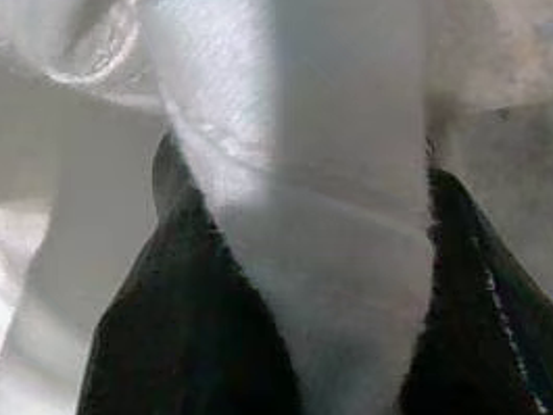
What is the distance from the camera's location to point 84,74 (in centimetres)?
7.7

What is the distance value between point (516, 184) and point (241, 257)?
80.2 centimetres

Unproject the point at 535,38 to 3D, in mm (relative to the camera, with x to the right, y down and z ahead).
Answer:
(267, -175, 864)

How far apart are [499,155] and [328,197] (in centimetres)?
80.0

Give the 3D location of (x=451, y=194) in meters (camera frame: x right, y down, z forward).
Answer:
(0.013, -0.001, 0.064)

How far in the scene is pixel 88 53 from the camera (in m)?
0.075

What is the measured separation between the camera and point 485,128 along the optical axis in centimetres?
83.2

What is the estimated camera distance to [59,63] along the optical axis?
0.078m

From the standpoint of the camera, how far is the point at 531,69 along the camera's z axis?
0.856 meters

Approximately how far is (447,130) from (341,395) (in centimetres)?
78.6

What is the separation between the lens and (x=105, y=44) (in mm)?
74

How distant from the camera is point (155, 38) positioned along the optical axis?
0.210 feet

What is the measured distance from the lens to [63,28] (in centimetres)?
7.4

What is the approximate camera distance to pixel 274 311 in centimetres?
6.0

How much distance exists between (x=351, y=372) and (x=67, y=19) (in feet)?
0.129

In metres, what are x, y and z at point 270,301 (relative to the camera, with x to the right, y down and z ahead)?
(-0.001, 0.006, 0.060)
